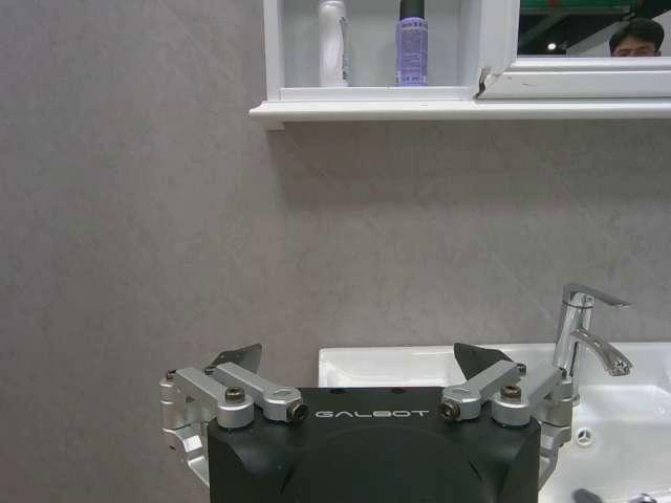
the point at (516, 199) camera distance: 68 cm.
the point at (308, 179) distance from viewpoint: 67 cm.
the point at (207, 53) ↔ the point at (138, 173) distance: 22 cm.
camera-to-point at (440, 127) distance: 65 cm.
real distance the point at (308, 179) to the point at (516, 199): 34 cm.
